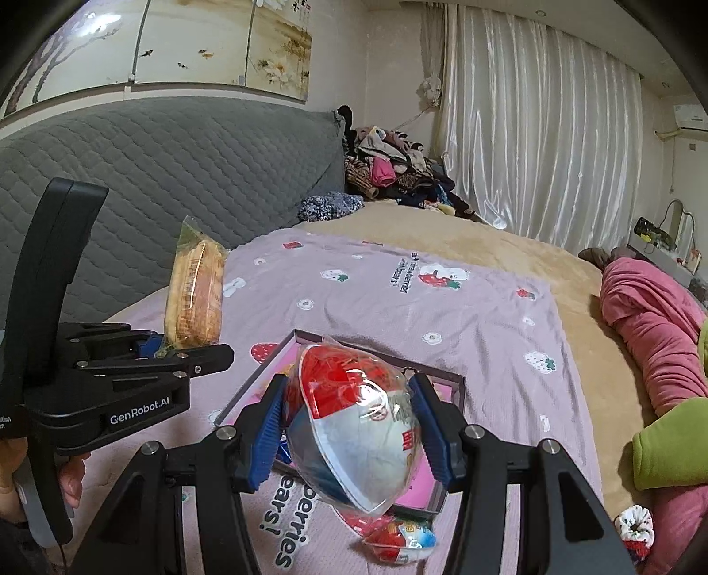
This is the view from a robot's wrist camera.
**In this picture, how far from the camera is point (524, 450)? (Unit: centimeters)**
6.4 cm

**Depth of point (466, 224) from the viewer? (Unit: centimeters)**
128.4 cm

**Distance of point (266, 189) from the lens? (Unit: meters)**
0.994 m

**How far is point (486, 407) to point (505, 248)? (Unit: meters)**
0.911 m

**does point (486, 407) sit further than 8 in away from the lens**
yes

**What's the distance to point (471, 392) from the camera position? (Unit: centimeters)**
39.1 cm

